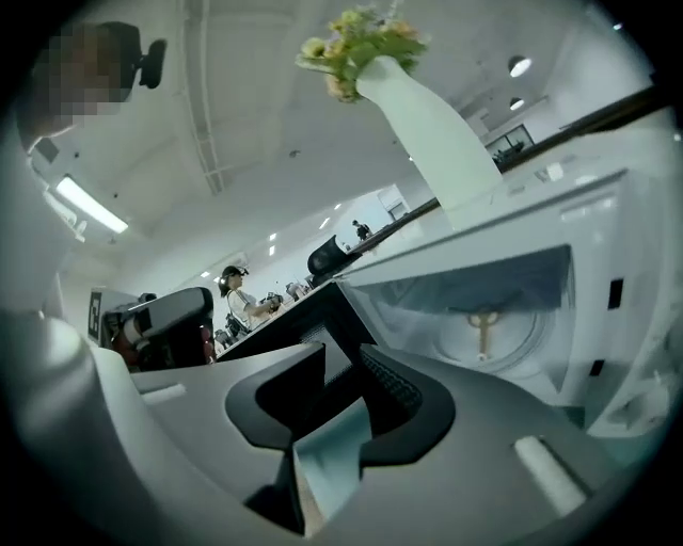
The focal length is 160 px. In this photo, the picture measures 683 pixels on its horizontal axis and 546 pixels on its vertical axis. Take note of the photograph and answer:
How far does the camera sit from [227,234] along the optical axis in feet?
8.433

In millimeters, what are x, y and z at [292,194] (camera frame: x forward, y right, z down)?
(3036, -1012, -1558)

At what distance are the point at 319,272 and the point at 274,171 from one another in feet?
9.519

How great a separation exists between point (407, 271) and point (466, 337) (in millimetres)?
200

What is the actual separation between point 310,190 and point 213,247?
87.34 inches

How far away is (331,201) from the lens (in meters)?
3.462

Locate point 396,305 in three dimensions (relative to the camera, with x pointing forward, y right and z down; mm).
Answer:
(342, 119, 77)

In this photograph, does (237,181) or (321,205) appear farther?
(321,205)

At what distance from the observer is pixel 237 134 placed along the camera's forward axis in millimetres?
1737

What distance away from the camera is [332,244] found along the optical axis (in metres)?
0.896

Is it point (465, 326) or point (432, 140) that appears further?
point (465, 326)

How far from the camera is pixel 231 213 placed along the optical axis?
2.561 metres

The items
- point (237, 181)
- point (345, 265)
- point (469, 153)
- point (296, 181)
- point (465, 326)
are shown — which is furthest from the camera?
point (296, 181)

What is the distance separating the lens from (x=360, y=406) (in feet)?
0.870

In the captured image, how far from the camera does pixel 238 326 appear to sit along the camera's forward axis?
1422 millimetres

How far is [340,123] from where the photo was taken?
7.998ft

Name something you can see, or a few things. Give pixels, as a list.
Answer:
- white box-shaped microwave [598,240]

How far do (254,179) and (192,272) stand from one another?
6.810 feet
